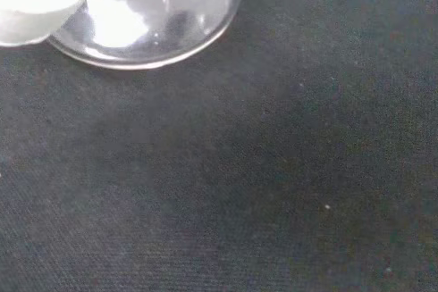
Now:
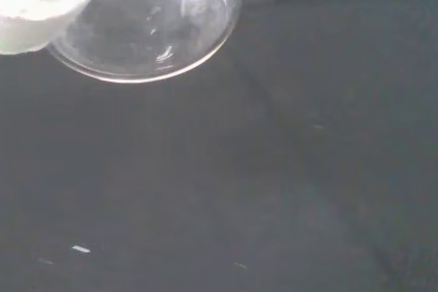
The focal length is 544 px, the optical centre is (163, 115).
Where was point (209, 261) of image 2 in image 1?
out of view
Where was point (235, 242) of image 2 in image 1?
out of view
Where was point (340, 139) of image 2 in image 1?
out of view
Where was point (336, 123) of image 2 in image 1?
out of view
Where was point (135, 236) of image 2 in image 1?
out of view
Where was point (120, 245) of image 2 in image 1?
out of view
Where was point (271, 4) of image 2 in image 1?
out of view
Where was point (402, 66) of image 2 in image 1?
out of view
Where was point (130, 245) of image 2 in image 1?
out of view
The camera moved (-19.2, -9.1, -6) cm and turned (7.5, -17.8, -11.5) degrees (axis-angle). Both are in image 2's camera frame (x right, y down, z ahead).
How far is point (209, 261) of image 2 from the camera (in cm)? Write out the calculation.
Same point in image 1: out of view, so can't triangulate
Estimated depth ≈ 25.8 cm
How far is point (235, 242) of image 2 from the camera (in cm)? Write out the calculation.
Same point in image 1: out of view, so can't triangulate
Estimated depth ≈ 26.6 cm
